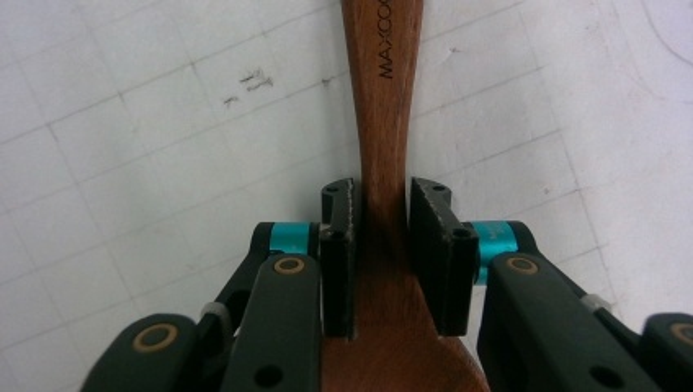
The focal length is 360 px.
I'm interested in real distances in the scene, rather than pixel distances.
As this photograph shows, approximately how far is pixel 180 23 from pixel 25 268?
0.091 metres

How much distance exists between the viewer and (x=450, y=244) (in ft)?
0.213

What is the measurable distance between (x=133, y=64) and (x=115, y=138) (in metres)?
0.022

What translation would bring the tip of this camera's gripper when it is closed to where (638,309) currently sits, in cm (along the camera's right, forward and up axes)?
(8.5, 0.0, -3.0)

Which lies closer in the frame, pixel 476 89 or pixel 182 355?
pixel 182 355

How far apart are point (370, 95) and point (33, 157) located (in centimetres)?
10.4

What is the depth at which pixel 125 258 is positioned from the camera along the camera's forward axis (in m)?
0.111

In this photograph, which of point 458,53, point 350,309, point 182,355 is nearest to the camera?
point 182,355

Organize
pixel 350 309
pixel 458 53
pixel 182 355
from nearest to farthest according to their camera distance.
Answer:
pixel 182 355, pixel 350 309, pixel 458 53

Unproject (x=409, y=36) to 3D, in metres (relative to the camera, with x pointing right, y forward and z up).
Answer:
(0.015, 0.087, 0.039)

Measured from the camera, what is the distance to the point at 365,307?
0.092 m

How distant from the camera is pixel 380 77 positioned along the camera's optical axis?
87 mm

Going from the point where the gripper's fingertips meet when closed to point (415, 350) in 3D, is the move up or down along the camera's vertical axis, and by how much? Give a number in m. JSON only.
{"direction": "down", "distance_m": 0.034}

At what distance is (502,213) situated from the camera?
109 mm

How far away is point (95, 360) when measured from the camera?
0.376 feet

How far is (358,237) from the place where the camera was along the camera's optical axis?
88 millimetres

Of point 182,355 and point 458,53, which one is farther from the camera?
point 458,53

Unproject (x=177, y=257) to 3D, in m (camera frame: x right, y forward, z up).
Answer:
(-0.053, 0.111, -0.019)

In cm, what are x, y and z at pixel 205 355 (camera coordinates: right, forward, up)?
(-2.1, 5.3, -2.4)

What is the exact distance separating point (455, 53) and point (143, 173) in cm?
10.0

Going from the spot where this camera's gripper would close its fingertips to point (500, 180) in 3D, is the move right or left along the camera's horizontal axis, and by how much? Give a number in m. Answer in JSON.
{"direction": "right", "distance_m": 0.038}

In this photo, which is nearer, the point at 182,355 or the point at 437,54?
the point at 182,355

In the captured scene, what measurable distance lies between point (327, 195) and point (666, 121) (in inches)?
4.13

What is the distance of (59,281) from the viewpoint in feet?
0.366

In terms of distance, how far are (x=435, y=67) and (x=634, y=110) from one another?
6.2 cm

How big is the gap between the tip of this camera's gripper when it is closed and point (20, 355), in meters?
0.123

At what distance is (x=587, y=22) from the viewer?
10.3 cm
